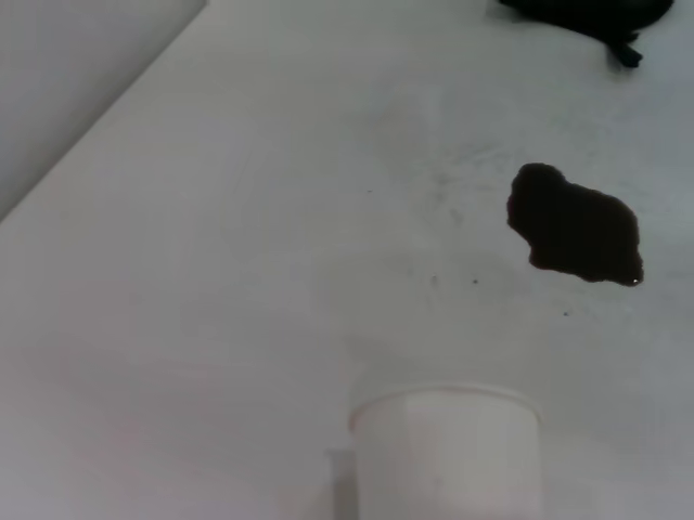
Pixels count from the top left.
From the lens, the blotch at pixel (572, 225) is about 36 cm away.
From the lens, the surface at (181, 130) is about 46 cm away.
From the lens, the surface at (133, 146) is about 45 cm away.
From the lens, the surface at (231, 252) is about 38 cm away.
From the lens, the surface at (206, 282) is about 37 cm away.
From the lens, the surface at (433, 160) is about 41 cm away.
